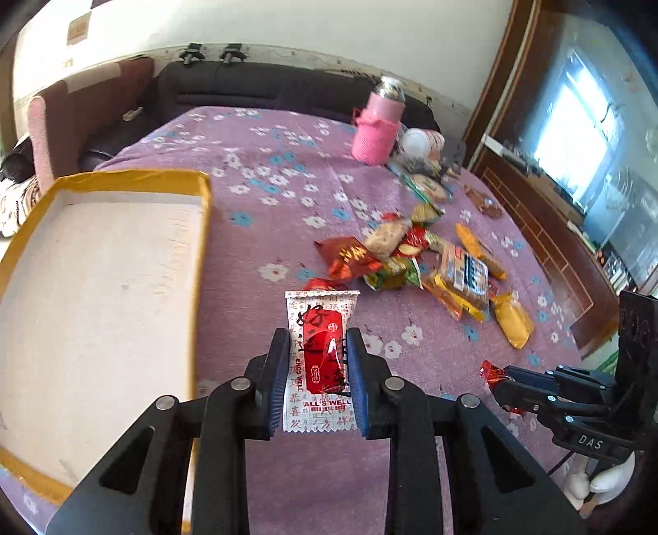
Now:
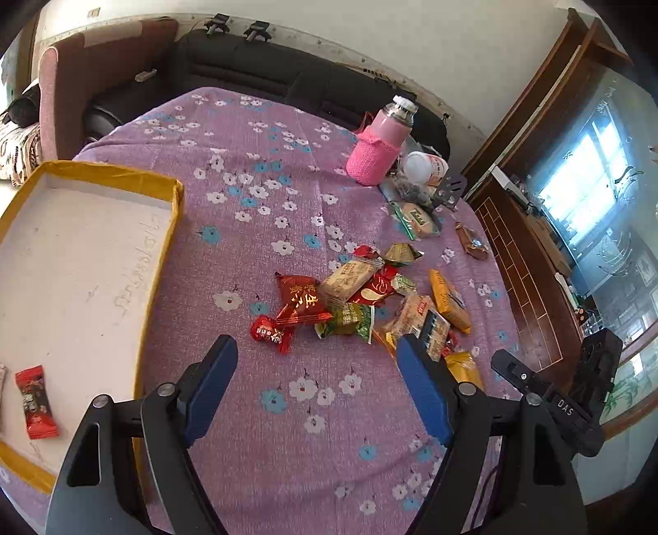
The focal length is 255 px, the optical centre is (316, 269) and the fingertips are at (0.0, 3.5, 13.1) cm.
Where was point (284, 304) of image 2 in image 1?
[333, 262]
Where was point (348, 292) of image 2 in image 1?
[389, 247]
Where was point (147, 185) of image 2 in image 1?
[170, 183]
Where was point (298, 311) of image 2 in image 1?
[349, 265]
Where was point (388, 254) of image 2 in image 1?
[413, 216]
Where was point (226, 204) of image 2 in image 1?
[250, 193]
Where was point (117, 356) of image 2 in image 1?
[164, 342]
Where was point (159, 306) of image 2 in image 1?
[204, 287]
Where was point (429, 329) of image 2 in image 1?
[471, 271]
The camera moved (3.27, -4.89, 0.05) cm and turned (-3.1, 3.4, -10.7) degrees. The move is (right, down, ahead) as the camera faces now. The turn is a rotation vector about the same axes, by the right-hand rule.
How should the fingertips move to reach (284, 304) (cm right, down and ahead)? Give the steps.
In image 1: (333, 262)
Lens distortion: small
With the camera's turn undone = (333, 262) rotated by (3.1, -3.4, 10.7) degrees = (320, 250)
Disparity in y = 250 − 304 = -54 px
Pixels from centre = 250 − 269 = -19 px
Depth = (focal length × move down − pixels from centre × move ahead) / disparity = (255 × (-4.89) − (-19) × 0.05) / (-54) = (-1246.95 − (-0.95)) / (-54) = -1246 / (-54) = 23.1 cm
Right of the camera = (x − centre x) × depth / focal length = (284 − 316) × 23.1 / 255 = -2.9 cm
Down from the camera = (y − centre y) × depth / focal length = (304 − 269) × 23.1 / 255 = 3.2 cm
From the fingertips = (right, down, depth) − fingertips = (-2.9, 3.2, 23.1) − (0.0, 3.5, 13.1) = (-2.9, -0.3, 10.0) cm
Is that point where the fingertips would close? no
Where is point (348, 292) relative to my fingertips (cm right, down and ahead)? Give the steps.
In image 1: (389, 247)
Lens distortion: small
With the camera's turn undone = (389, 247) rotated by (3.1, -3.4, 10.7) degrees = (377, 246)
Disparity in y = 246 − 292 = -46 px
Pixels from centre = 246 − 269 = -23 px
Depth = (focal length × move down − pixels from centre × move ahead) / disparity = (255 × (-4.89) − (-23) × 0.05) / (-46) = (-1246.95 − (-1.15)) / (-46) = -1245.8 / (-46) = 27.1 cm
Right of the camera = (x − centre x) × depth / focal length = (348 − 316) × 27.1 / 255 = 3.4 cm
Down from the camera = (y − centre y) × depth / focal length = (292 − 269) × 27.1 / 255 = 2.4 cm
From the fingertips = (right, down, depth) − fingertips = (3.4, 2.4, 27.1) − (0.0, 3.5, 13.1) = (3.4, -1.1, 14.0) cm
Is that point where the fingertips would close? no
